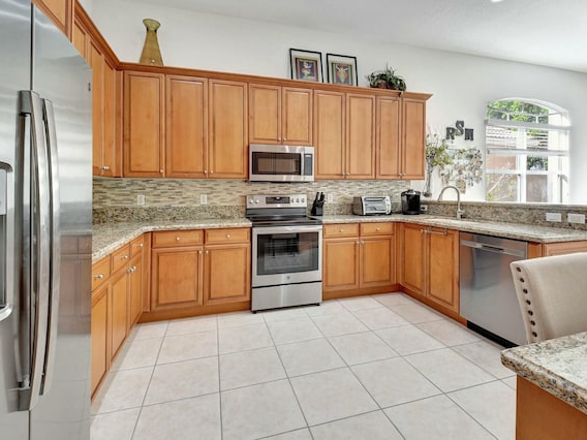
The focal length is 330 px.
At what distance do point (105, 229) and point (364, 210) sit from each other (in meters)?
2.68

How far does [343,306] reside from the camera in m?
3.45

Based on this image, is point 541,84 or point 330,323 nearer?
point 330,323

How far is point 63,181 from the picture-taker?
1.12 metres

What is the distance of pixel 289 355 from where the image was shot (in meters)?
2.41

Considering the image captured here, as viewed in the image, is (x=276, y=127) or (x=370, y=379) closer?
(x=370, y=379)

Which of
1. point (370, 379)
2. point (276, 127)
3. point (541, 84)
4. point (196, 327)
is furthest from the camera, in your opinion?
point (541, 84)

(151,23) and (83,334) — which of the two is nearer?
(83,334)

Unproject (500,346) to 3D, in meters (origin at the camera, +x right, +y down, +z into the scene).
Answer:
(1.62, 0.99, 2.46)

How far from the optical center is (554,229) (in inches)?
97.1

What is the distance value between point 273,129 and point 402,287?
2.39m

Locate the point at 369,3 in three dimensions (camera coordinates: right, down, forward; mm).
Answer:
(818, -2321, 3457)

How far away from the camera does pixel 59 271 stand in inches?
42.0

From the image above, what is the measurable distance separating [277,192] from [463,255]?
2.12 metres

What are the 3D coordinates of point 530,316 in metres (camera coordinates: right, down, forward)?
(0.76, 0.31, 1.01)

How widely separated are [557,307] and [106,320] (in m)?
2.22

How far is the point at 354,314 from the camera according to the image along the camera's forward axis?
3210 millimetres

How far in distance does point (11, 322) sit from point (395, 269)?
349 centimetres

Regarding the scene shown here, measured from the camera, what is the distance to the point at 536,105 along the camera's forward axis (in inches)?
207

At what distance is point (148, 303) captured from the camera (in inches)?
119

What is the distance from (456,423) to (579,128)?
5.99m

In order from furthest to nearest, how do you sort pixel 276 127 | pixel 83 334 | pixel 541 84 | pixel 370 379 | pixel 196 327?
pixel 541 84, pixel 276 127, pixel 196 327, pixel 370 379, pixel 83 334

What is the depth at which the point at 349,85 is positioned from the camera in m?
4.01
